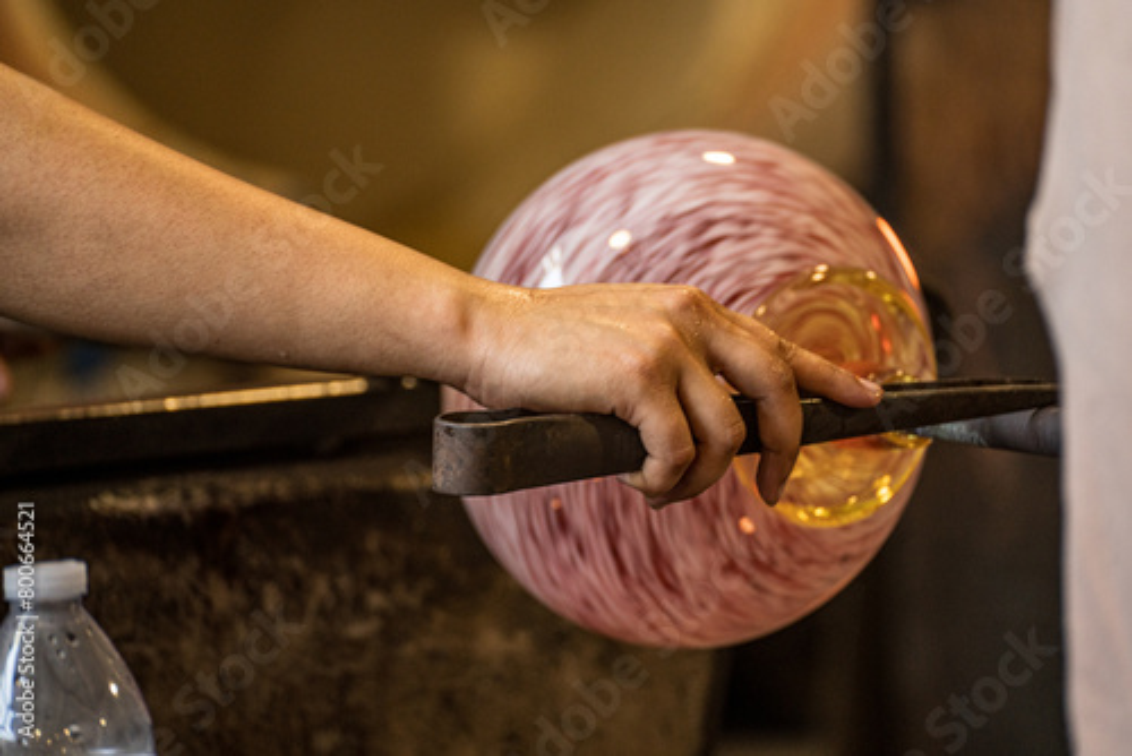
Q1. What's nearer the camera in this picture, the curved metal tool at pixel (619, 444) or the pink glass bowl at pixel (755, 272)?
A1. The curved metal tool.

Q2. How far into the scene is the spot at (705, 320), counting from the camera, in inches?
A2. 29.9 inches.

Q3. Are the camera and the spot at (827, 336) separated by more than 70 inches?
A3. No.

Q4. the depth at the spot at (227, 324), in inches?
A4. 30.6 inches.

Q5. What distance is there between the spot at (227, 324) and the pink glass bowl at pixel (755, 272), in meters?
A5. 0.248 meters.

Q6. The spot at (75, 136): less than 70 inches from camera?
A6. Yes.

